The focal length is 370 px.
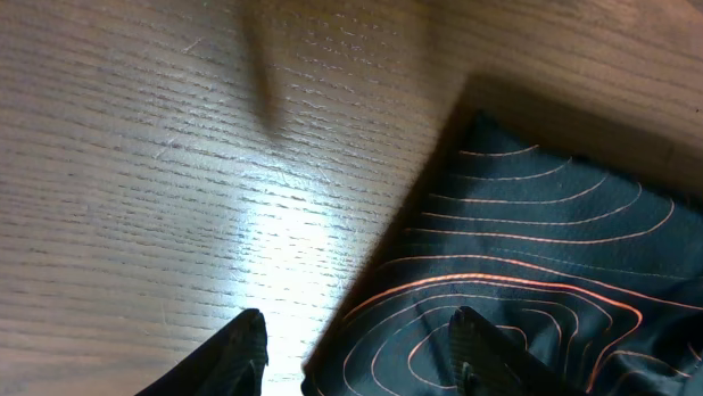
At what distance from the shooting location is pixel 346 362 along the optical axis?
0.181 metres

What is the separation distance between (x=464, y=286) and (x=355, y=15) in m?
0.120

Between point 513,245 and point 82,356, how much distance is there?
0.193 m

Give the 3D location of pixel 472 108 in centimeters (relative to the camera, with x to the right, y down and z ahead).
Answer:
(4.4, -3.2, 13.2)

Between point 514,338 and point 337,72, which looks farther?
point 514,338

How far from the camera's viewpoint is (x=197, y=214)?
137 mm

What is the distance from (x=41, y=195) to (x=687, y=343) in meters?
0.305

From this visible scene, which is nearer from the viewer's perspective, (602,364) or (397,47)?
(397,47)

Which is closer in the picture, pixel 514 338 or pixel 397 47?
pixel 397 47

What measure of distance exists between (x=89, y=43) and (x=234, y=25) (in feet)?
0.136

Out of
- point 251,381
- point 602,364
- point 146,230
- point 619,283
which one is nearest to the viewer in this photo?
point 251,381

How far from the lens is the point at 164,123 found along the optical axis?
0.120 meters

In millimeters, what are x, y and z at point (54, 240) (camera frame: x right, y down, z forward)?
(-107, 15, 134)

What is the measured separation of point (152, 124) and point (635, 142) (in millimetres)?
184

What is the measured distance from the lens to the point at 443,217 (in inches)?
5.94

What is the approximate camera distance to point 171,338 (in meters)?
0.163

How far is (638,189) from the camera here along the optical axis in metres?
0.154

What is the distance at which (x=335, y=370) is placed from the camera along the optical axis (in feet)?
0.601

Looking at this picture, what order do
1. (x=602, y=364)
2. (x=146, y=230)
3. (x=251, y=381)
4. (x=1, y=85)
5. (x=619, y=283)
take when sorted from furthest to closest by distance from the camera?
(x=602, y=364) → (x=619, y=283) → (x=146, y=230) → (x=1, y=85) → (x=251, y=381)

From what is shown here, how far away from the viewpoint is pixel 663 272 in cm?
17.2

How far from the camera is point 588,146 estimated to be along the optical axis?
5.76 inches

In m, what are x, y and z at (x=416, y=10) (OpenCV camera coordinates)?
(0.020, -0.058, 0.114)

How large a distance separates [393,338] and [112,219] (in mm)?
128
